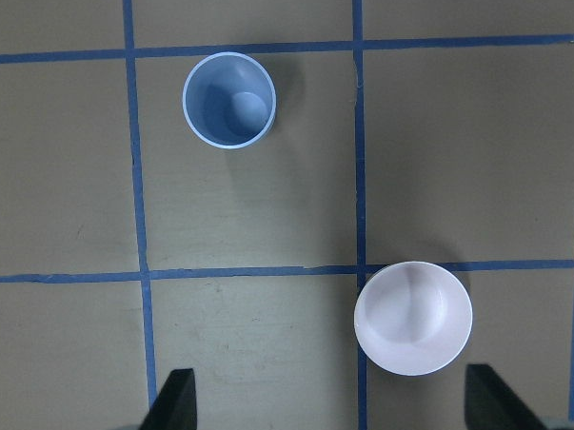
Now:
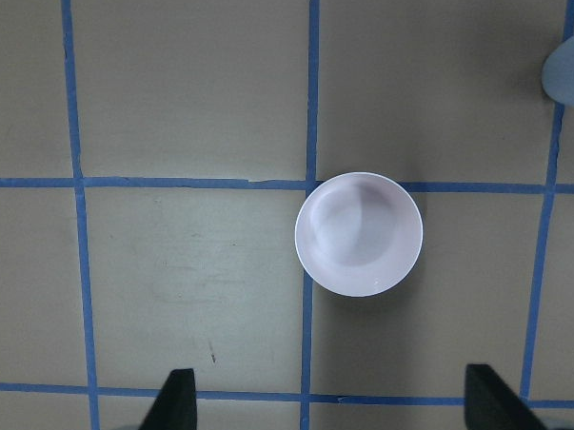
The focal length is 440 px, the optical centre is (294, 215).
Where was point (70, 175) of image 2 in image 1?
[137, 269]
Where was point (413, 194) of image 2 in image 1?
[458, 274]
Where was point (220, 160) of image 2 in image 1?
[277, 250]
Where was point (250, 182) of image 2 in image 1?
[305, 268]
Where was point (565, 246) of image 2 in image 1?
out of view
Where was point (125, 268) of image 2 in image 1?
[188, 354]
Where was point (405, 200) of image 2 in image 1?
[452, 284]
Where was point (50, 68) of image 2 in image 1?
[119, 174]
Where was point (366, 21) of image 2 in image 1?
[407, 122]
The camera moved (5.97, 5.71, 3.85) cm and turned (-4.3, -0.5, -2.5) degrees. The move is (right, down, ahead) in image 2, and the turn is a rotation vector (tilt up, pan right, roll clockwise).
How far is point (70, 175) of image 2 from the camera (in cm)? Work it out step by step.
Same point in image 1: (137, 269)
Lens distortion: small
Without the rotation = (137, 269) rotated by (4.3, 0.5, 2.5) degrees = (141, 229)
Parallax in x = 141 - 70 = 71 px
Pixels from centre = 141 - 294 = -153 px
Depth = (focal length · move right - pixels from centre · move ahead) / parallax = (440 · 5.97 - (-153) · 3.85) / 71 = (2626.8 - (-589.05)) / 71 = 3215.85 / 71 = 45.3 cm
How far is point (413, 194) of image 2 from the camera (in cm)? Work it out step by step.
Same point in image 1: (458, 274)
Lens distortion: small
Without the rotation = (458, 274) rotated by (4.3, 0.5, 2.5) degrees = (459, 248)
Parallax in y = 248 - 194 = 54 px
Pixels from centre = 248 - 215 = 33 px
Depth = (focal length · move down - pixels from centre · move ahead) / parallax = (440 · 5.71 - 33 · 3.85) / 54 = (2512.4 - 127.05) / 54 = 2385.35 / 54 = 44.2 cm
